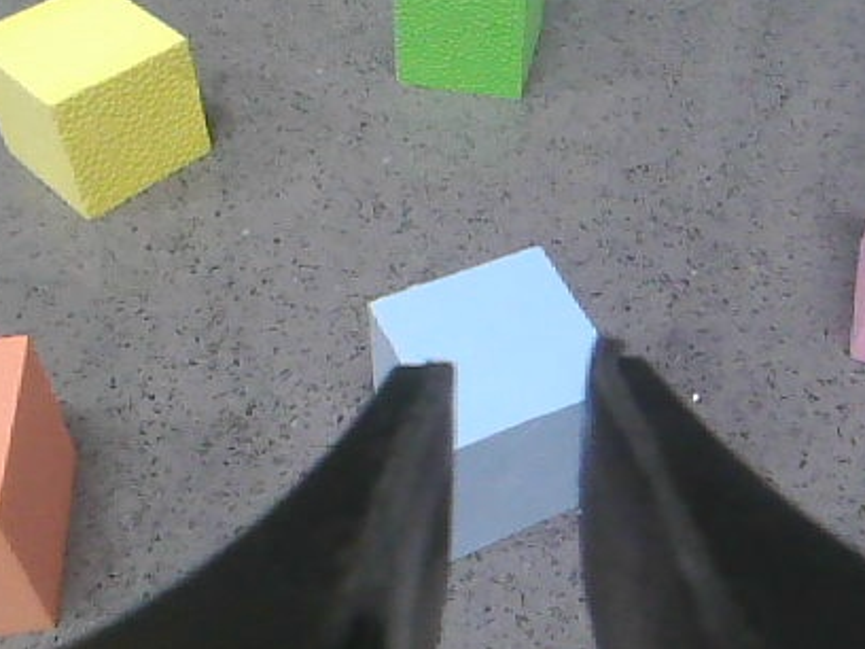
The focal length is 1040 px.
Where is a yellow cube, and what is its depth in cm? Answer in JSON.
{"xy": [90, 83], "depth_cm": 39.2}
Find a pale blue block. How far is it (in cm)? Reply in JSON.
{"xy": [503, 319], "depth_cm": 31.7}
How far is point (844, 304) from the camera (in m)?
0.408
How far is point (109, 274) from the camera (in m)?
0.403
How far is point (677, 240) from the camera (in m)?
0.429
